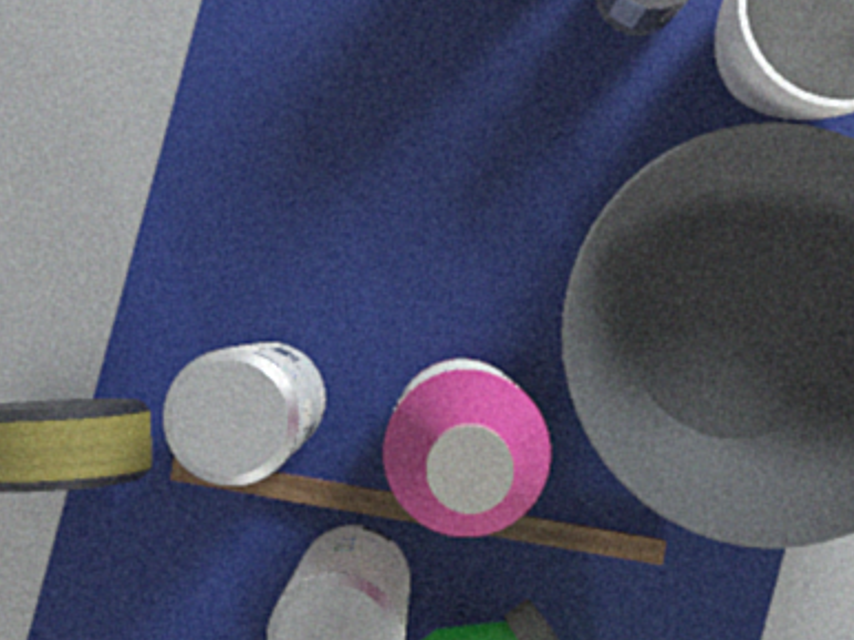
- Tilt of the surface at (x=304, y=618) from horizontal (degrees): 0
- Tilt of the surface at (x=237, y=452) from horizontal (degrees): 0
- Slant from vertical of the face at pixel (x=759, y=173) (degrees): 30
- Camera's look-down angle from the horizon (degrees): 90
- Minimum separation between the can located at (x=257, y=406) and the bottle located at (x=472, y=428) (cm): 3
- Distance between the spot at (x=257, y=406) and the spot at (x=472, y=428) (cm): 10
